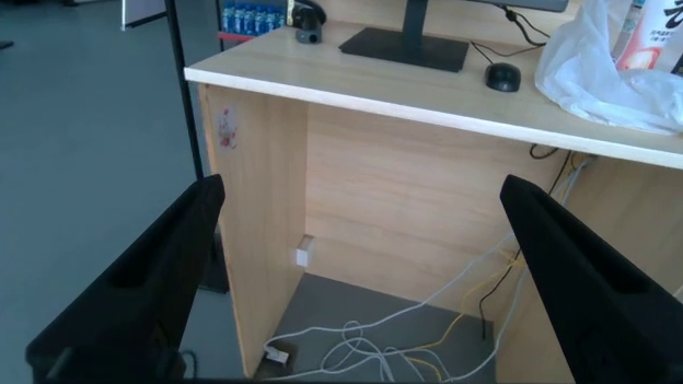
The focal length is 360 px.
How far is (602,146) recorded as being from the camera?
0.46 meters

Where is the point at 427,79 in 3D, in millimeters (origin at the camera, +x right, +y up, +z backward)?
(142, 185, -599)

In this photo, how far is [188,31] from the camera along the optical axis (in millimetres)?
3172

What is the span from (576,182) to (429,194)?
1.250ft

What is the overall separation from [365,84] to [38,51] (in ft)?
12.00

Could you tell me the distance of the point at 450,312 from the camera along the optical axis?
1.33 m

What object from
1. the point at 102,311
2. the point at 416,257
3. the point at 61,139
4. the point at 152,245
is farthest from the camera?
the point at 61,139

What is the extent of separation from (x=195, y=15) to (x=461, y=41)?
334.1cm

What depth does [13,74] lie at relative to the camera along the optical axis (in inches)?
106.16

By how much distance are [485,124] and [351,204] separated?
0.76 m

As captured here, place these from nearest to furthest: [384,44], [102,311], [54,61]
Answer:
[102,311], [384,44], [54,61]

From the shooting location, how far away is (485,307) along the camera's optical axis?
1.29 meters

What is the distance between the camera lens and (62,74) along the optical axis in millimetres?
2722

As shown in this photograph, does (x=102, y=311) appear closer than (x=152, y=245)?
Yes

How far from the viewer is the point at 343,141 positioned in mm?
1084

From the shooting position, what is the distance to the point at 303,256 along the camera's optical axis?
1317 mm

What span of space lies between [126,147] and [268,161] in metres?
1.64

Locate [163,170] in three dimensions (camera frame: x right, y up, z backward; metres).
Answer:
(-0.969, 0.117, -1.964)

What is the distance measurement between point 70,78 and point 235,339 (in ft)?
8.47

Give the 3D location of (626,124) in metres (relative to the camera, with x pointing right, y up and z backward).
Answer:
(0.384, 0.091, -0.489)

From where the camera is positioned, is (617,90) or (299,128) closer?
(617,90)

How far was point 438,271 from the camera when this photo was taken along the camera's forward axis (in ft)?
4.21

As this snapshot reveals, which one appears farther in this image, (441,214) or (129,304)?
(441,214)
